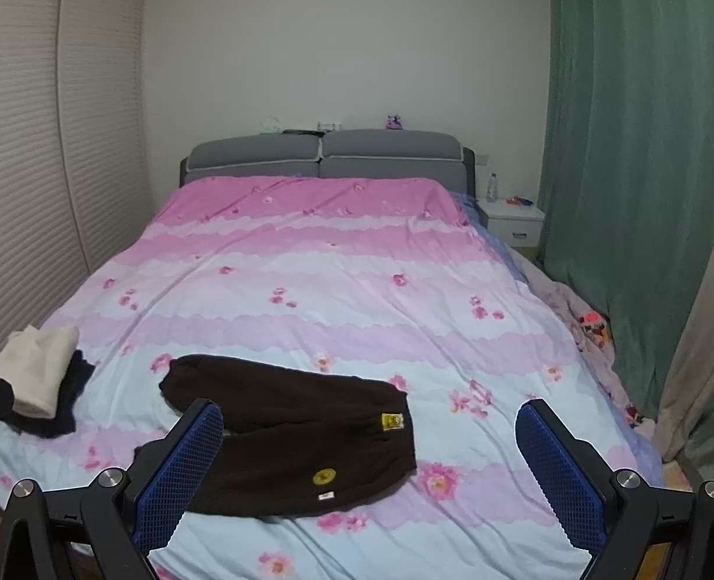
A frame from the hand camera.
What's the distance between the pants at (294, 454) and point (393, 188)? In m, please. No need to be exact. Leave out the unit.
1.4
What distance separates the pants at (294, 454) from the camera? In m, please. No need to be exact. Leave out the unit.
0.6
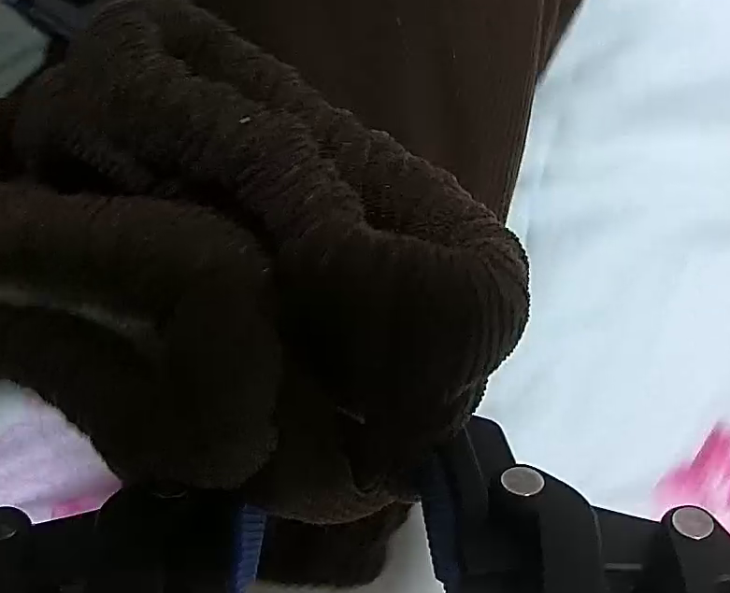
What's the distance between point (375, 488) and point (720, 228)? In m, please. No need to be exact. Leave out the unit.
0.2
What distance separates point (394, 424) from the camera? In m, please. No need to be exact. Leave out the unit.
0.1
